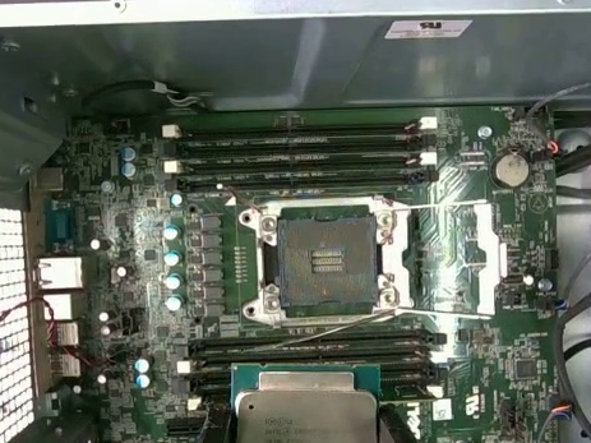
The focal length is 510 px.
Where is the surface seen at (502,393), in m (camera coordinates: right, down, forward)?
(0.128, 0.107, 0.311)

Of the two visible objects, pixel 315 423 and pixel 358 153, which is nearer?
pixel 315 423

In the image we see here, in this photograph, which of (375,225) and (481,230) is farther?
(375,225)

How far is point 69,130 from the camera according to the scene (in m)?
0.300

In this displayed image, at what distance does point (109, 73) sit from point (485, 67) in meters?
0.179

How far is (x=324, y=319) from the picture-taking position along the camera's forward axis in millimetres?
304

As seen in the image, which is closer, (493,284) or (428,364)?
(493,284)

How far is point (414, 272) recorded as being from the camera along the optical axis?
30.7 centimetres

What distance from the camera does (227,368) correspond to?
294mm

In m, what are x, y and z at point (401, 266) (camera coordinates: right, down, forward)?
(0.062, 0.026, 0.299)

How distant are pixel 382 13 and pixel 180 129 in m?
0.159

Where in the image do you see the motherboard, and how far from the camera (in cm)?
(127, 234), 29.9 cm

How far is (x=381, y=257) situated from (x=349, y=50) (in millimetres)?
131

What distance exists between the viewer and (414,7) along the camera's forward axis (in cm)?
16.2

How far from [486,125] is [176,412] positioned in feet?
0.845

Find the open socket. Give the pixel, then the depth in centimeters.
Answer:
(324,266), 30.4 centimeters

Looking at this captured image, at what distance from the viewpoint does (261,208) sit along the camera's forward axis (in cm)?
30.2

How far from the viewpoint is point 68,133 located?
299 mm

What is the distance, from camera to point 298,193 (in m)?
0.306
